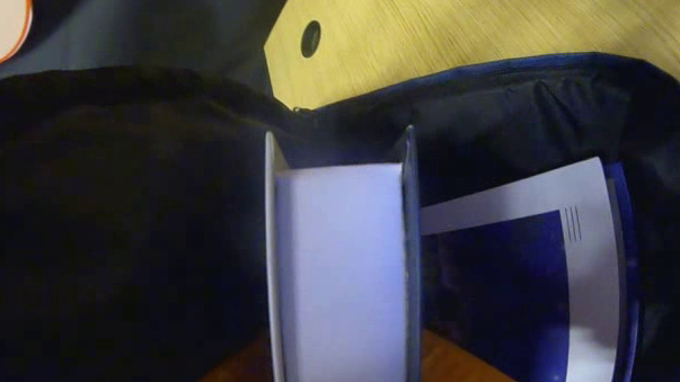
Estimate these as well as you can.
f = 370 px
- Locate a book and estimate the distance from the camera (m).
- (342, 303), 0.091 m
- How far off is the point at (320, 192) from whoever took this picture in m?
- About 0.099 m
